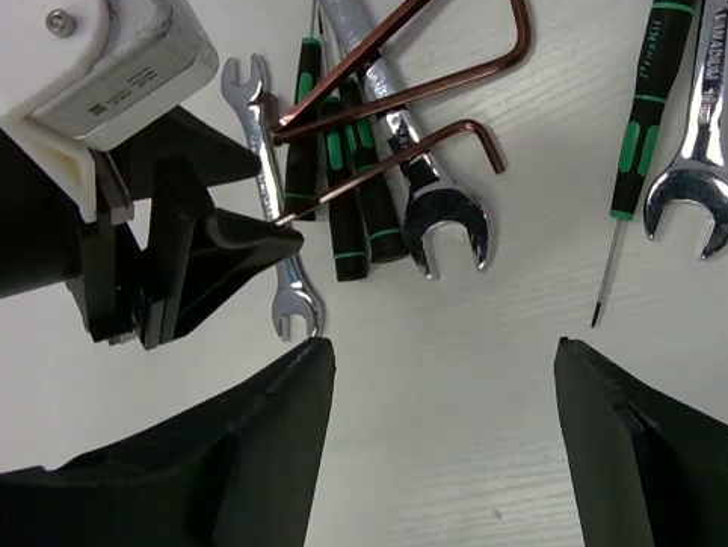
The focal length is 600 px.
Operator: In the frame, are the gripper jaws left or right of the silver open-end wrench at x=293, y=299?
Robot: right
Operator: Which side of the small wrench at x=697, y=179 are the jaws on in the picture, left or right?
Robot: left
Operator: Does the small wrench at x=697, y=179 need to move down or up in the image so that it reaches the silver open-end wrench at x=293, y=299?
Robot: down
